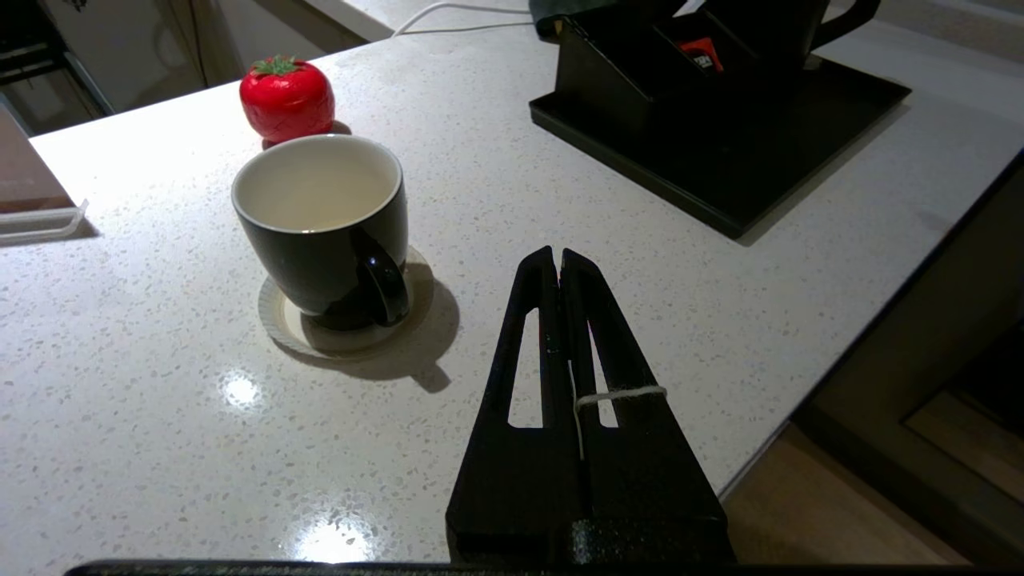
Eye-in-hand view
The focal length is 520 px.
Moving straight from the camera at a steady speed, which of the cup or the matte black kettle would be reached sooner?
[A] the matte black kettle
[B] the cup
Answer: B
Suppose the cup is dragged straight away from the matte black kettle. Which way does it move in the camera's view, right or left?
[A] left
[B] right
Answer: A
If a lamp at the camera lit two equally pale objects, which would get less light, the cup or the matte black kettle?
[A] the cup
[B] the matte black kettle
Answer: B
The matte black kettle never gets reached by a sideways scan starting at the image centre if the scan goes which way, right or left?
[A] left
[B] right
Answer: A
